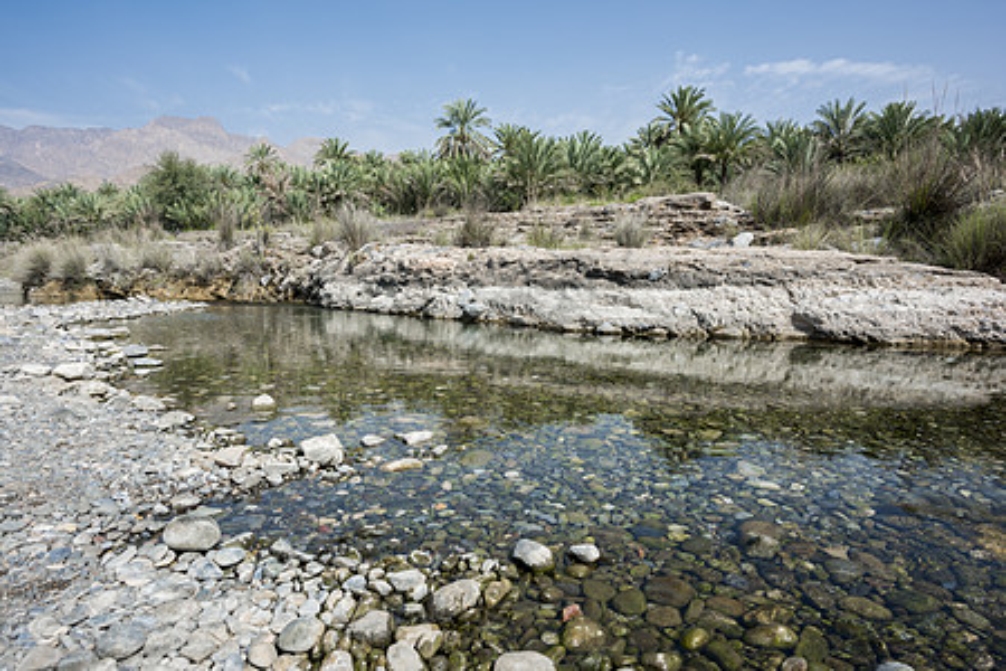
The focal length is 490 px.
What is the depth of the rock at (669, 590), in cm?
164.4
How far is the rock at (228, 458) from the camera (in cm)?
262.7
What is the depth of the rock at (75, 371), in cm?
418.8
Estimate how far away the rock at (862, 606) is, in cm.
155.4
